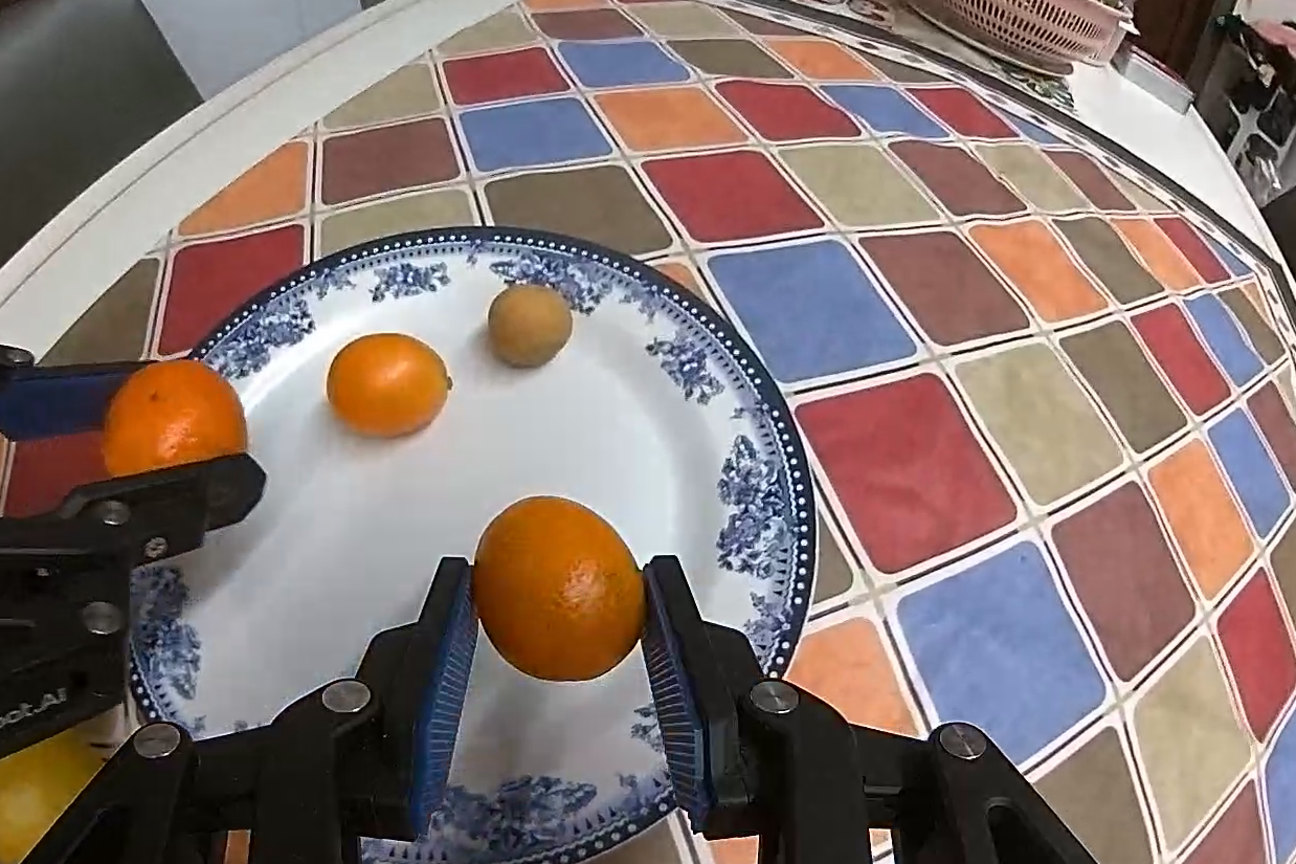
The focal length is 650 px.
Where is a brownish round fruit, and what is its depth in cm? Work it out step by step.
Location: (529, 324)
Edge pixels: (487, 326), (573, 326)
Size in the image = 573 - 487 = 86 px
Actual size ≈ 2.8 cm
Distance from the camera = focal length * actual size / size in the image = 650 * 2.8 / 86 = 21.2 cm
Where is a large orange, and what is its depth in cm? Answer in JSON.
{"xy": [175, 416], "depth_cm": 13.2}
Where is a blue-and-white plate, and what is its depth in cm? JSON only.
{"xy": [759, 458], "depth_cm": 18.6}
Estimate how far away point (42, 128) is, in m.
0.491
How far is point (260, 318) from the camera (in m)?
0.222
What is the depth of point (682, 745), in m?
0.076
